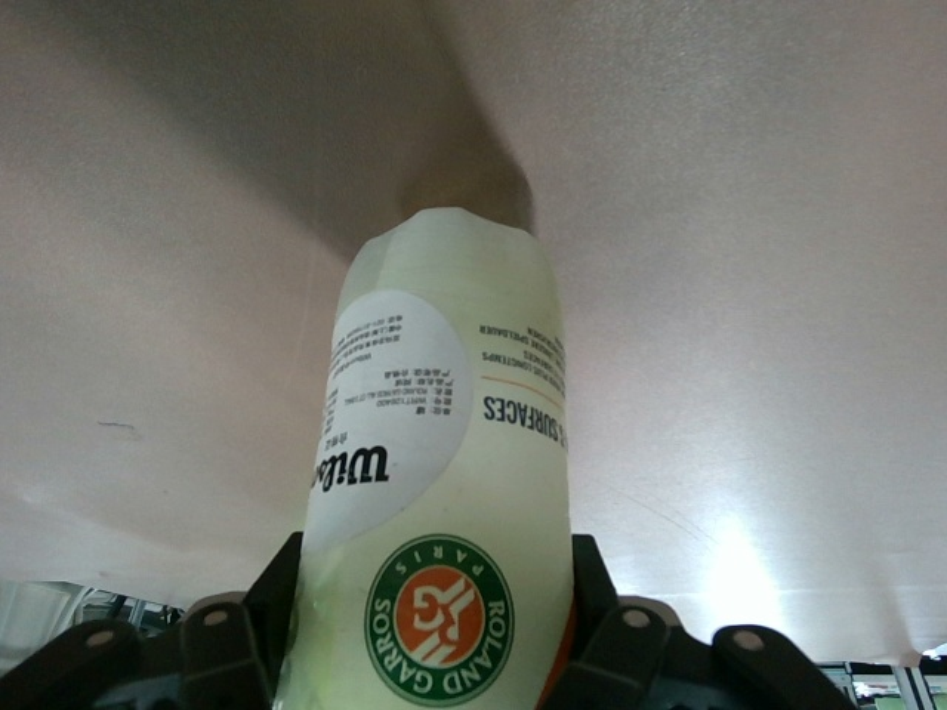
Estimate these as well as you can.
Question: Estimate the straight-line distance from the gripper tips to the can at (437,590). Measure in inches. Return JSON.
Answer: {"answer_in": 2.3}

